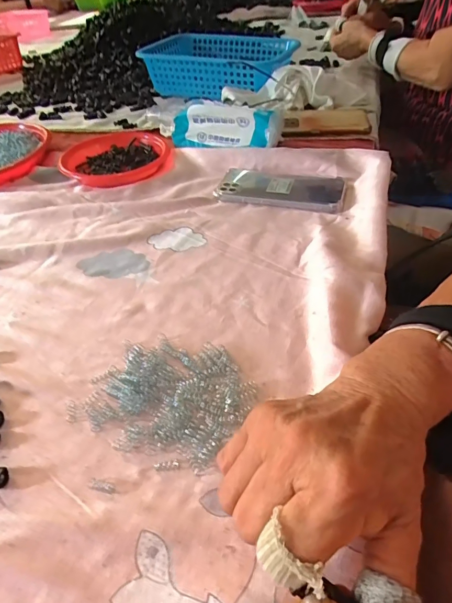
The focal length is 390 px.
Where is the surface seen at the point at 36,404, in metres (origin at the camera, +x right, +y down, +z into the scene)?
(-0.146, 0.079, 0.298)

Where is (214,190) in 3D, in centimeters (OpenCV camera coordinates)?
(-1.5, -14.8, 51.4)

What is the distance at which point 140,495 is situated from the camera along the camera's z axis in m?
0.24

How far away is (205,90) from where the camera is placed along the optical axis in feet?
2.65

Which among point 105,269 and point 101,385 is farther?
point 105,269

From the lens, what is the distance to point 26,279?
41.2 centimetres

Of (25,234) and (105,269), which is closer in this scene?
(105,269)

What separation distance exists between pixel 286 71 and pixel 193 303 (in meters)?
0.59

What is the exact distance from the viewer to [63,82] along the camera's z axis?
94.9cm

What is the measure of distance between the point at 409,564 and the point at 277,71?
2.652 ft

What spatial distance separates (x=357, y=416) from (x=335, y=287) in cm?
16.0

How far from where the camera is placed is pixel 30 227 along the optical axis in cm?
48.7

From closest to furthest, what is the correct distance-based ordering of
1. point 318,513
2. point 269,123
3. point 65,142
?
1. point 318,513
2. point 269,123
3. point 65,142

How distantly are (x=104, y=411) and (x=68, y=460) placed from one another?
3.9 cm

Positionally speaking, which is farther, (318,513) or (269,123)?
(269,123)

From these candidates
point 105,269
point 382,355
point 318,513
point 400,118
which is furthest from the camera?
point 400,118

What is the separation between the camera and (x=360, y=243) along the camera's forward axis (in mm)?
404

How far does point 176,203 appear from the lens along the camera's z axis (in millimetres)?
499

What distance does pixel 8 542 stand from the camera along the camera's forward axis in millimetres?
226

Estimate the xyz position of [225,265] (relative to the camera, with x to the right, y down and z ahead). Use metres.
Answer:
(-0.001, -0.037, 0.402)

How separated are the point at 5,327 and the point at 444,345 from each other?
1.188 feet

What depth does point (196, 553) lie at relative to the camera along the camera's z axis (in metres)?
0.22

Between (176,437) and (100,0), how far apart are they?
2.67 m
